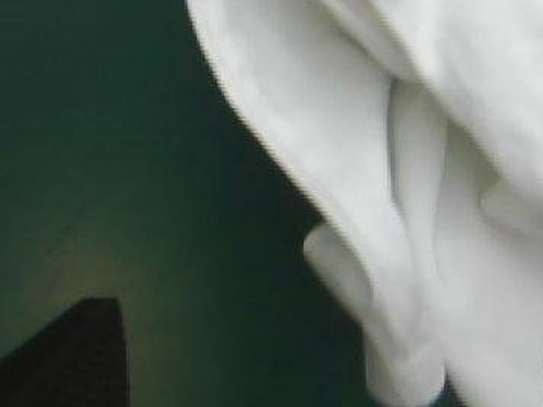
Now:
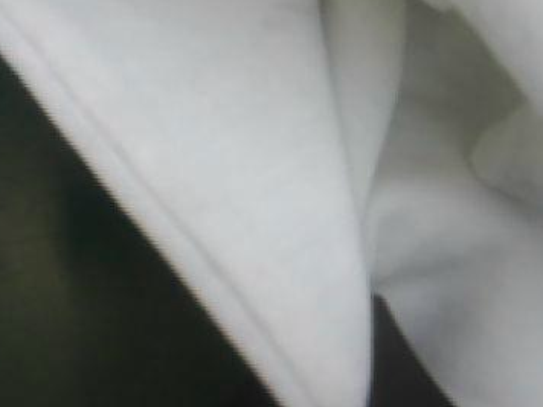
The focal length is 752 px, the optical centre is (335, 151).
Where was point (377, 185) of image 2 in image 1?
[431, 211]
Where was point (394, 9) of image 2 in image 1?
[444, 117]
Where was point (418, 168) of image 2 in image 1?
[455, 203]
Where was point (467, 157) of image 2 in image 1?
[482, 199]
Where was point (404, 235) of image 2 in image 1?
[446, 240]
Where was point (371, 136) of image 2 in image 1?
[429, 183]
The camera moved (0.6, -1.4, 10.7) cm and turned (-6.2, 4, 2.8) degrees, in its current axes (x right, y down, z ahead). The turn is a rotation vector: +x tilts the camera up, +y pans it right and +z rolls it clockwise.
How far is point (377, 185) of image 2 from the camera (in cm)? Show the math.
In image 1: (431, 211)
Lens distortion: small
Corrected for the turn = (431, 211) rotated by (6.2, -4, -2.8) degrees = (379, 126)
Shift in y = 126 - 185 = -59 px
Pixels from centre = 126 - 151 = -25 px
Depth = (focal length × move down - pixels from centre × move ahead) / shift = (752 × (-1.4) - (-25) × 10.7) / (-59) = (-1052.8 - (-267.5)) / (-59) = -785.3 / (-59) = 13.3 cm
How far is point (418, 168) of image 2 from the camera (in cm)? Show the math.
In image 1: (455, 203)
Lens distortion: small
Corrected for the turn = (455, 203) rotated by (6.2, -4, -2.8) degrees = (402, 117)
Shift in y = 117 - 168 = -51 px
Pixels from centre = 117 - 151 = -34 px
Depth = (focal length × move down - pixels from centre × move ahead) / shift = (752 × (-1.4) - (-34) × 10.7) / (-51) = (-1052.8 - (-363.8)) / (-51) = -689 / (-51) = 13.5 cm
